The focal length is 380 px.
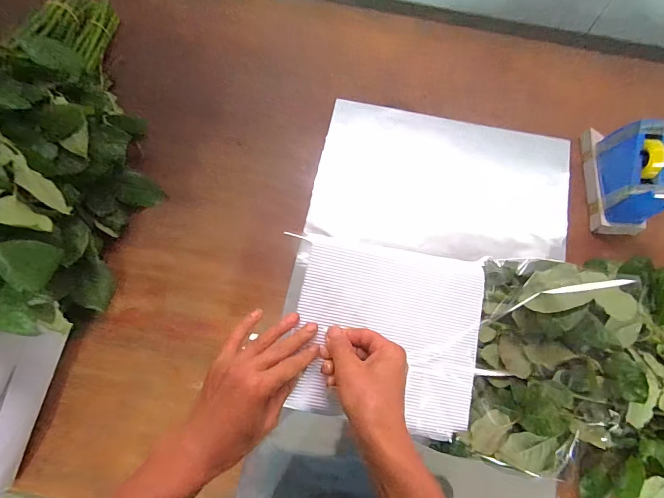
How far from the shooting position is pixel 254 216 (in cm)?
62.9

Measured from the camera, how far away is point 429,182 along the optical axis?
636 millimetres

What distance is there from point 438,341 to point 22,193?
49.2 cm

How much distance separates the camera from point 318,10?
2.440 ft

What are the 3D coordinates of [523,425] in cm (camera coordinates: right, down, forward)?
(21.6, 19.9, 40.5)

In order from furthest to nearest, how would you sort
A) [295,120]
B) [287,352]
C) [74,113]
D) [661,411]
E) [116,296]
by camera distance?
[295,120]
[116,296]
[74,113]
[661,411]
[287,352]

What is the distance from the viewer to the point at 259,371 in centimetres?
34.9

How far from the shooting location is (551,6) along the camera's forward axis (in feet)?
2.366

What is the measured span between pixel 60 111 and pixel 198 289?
29.0cm

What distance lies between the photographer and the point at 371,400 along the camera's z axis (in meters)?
0.324

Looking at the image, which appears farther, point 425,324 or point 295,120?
point 295,120

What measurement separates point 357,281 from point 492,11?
709mm

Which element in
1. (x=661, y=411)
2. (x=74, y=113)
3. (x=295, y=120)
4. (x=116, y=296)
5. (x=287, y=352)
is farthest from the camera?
(x=295, y=120)

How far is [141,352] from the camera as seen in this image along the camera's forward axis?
0.567m

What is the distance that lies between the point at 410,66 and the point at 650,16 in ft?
1.634

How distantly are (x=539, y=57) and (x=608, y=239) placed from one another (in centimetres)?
36.0

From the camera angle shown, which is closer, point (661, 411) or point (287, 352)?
point (287, 352)

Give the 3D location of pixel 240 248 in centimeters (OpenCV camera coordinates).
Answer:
(-14.5, 0.0, 61.9)

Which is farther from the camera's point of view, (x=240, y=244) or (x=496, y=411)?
(x=240, y=244)

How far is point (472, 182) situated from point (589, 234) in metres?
0.202

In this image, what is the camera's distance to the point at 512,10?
0.750m

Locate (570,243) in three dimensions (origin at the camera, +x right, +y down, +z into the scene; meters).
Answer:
(0.385, -0.009, 0.577)

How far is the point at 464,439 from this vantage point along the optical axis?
1.327 feet
